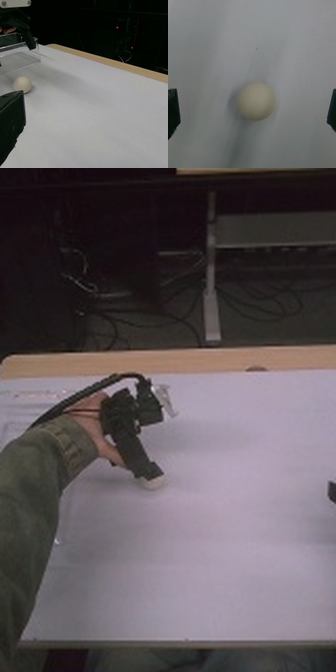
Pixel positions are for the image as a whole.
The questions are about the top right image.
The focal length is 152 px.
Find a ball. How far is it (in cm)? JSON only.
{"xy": [255, 101], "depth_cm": 13.8}
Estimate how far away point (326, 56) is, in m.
0.170
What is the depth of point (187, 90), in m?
0.182
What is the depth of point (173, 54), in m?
0.185
